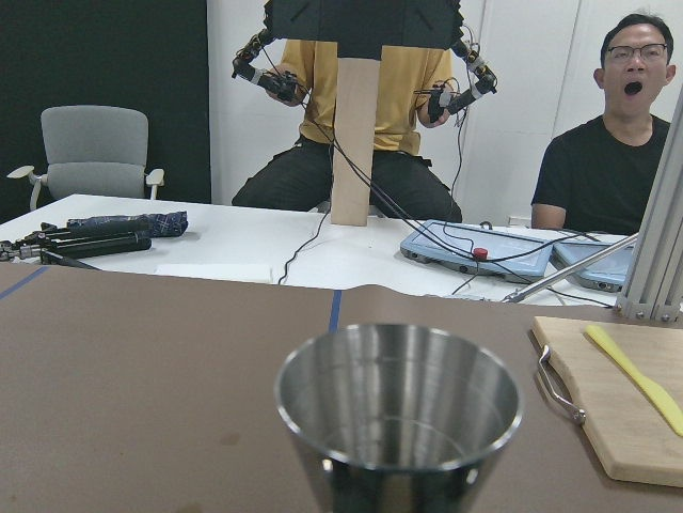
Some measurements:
Subtracting the depth of the surface at (412, 129) from that of the surface at (467, 154) gives 81 cm.
Subtracting the depth of the surface at (200, 217) from that of the surface at (195, 127) gives 106 cm.
Subtracting the depth of the surface at (20, 470) from that of the surface at (525, 51) gives 193 cm.
